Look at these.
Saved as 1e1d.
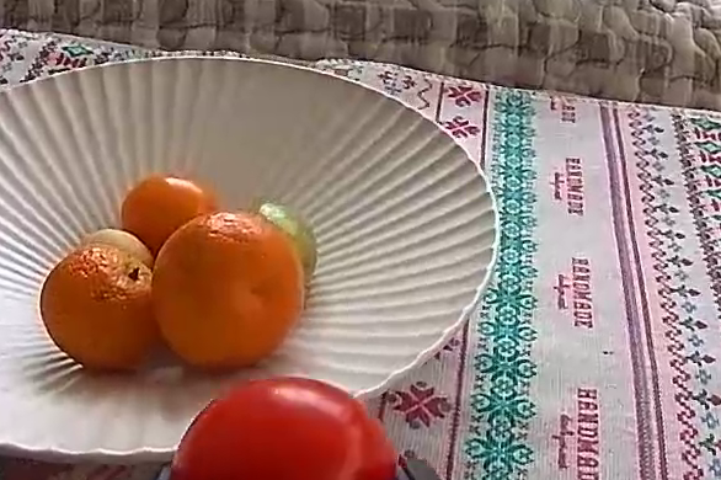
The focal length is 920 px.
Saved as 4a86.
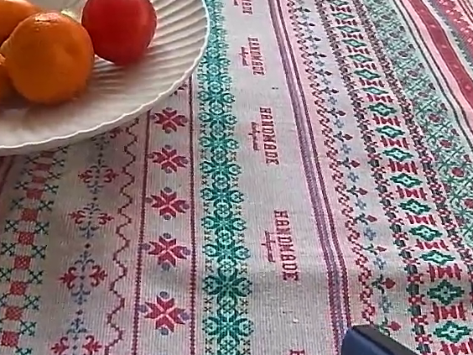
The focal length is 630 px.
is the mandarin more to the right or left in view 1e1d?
Left.
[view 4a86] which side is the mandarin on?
Left.
